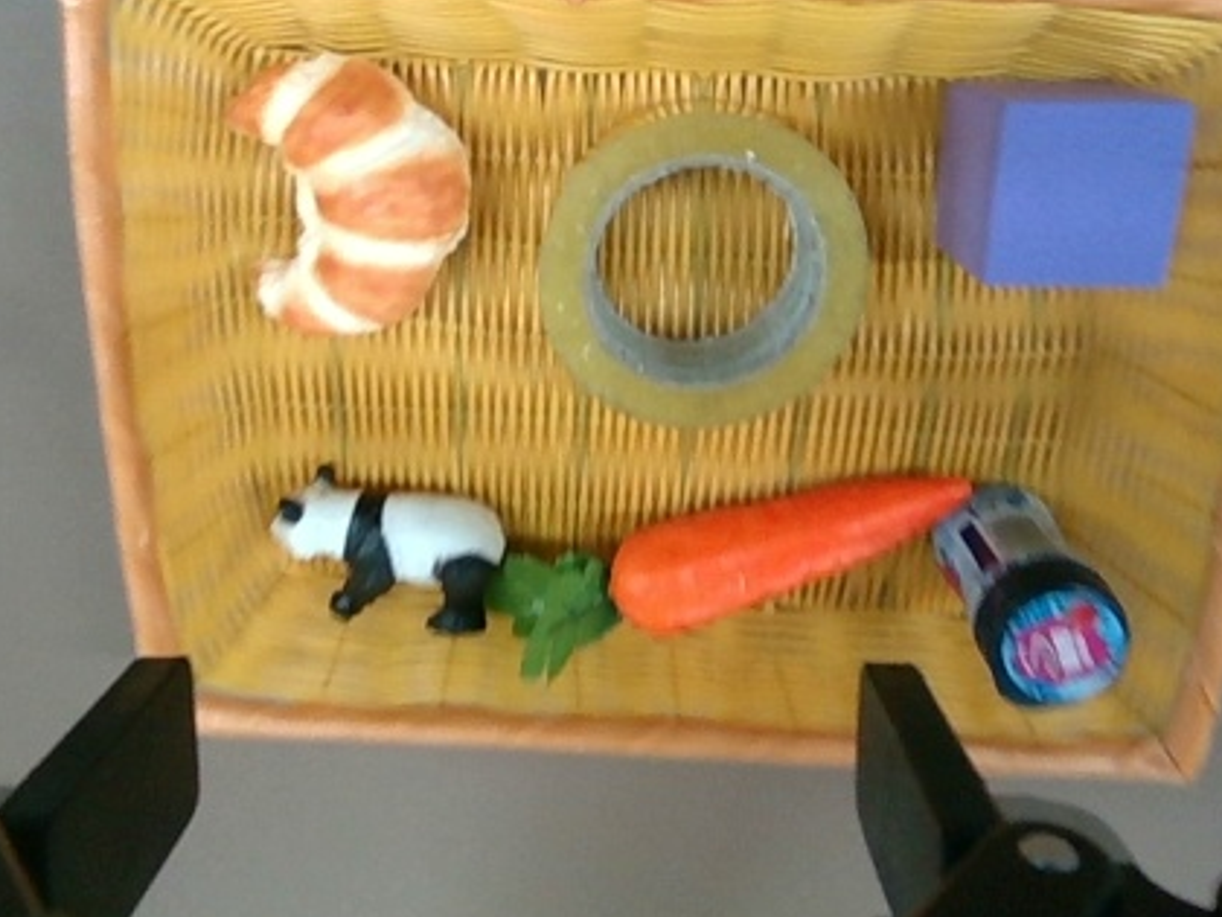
Compare the true physical dimensions of the tape and the shallow yellow tray basket @ (1127,406). Which is smaller?
[A] the tape
[B] the shallow yellow tray basket

A

Which horizontal direction must the croissant itself travel to be centred in the picture?
[A] right
[B] left

A

From the tape @ (734,376) to the croissant @ (385,173): what is the 3D move in camera-relative left/right, up/down and forward/back?
[A] right by 0.12 m / down by 0.07 m / back by 0.02 m
[B] right by 0.12 m / up by 0.07 m / back by 0.02 m
[C] left by 0.12 m / down by 0.07 m / back by 0.02 m
[D] left by 0.12 m / up by 0.07 m / back by 0.02 m

D

As the camera sees it, how much left or right, up or down, and forward or back does the shallow yellow tray basket @ (1127,406) need to travel to get to the croissant @ (385,173)?
[A] left by 0.27 m / down by 0.08 m / back by 0.05 m
[B] right by 0.27 m / up by 0.08 m / back by 0.05 m
[C] right by 0.27 m / down by 0.08 m / back by 0.05 m
[D] left by 0.27 m / up by 0.08 m / back by 0.05 m

D

